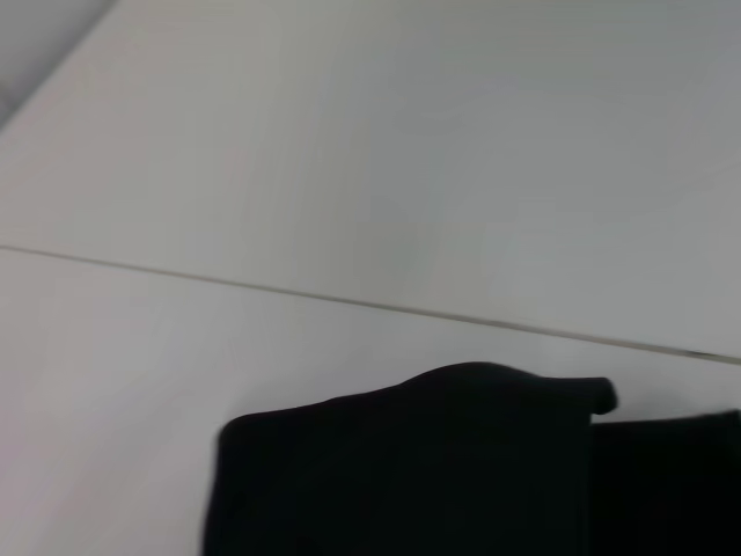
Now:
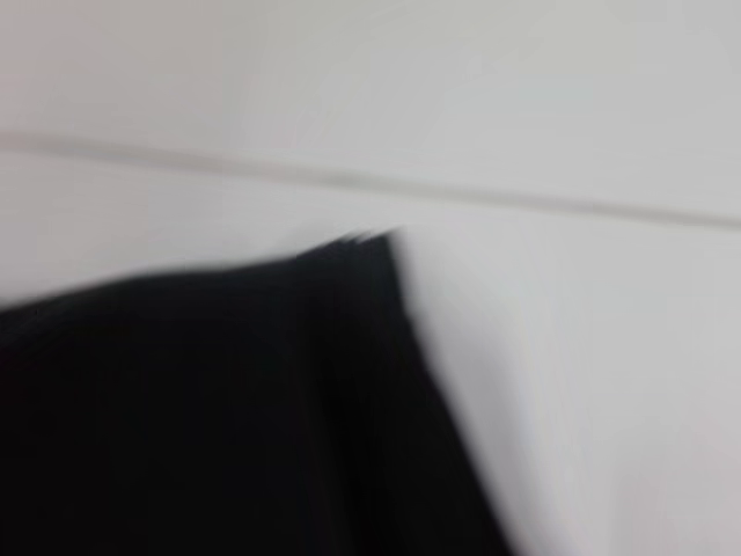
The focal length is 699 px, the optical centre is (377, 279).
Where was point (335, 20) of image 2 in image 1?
[685, 193]
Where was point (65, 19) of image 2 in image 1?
[455, 196]
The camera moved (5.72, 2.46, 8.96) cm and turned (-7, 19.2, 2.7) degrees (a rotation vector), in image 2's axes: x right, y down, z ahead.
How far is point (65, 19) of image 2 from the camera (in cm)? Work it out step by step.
Match in image 1: (455, 196)
Lens distortion: small
Corrected for the turn = (455, 196) rotated by (7, -19.2, -2.7) degrees = (210, 106)
Disparity in x = 210 − 65 = 145 px
Pixels from centre = 210 − 377 = -167 px
Depth = (focal length × move right − pixels from centre × move ahead) / disparity = (699 × 5.72 − (-167) × 8.96) / 145 = (3998.28 − (-1496.32)) / 145 = 5494.6 / 145 = 37.9 cm
